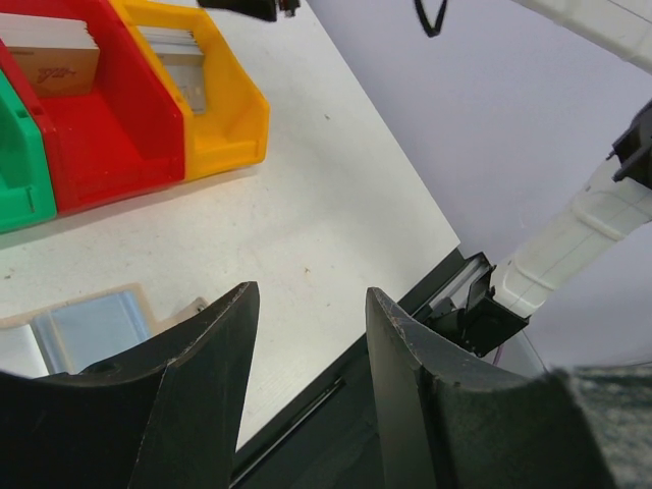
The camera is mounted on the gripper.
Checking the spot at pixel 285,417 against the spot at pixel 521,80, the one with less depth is the spot at pixel 285,417.
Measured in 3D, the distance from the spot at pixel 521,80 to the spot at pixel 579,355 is 53.0 centimeters.
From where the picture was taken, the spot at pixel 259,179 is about 51.0 centimeters away.
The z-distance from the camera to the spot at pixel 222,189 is 46.3 centimeters.
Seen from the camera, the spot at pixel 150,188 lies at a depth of 37.0 centimeters.
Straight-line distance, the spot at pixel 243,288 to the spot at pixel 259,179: 39.1 centimeters.
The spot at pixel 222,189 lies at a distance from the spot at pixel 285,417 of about 25.7 centimeters.
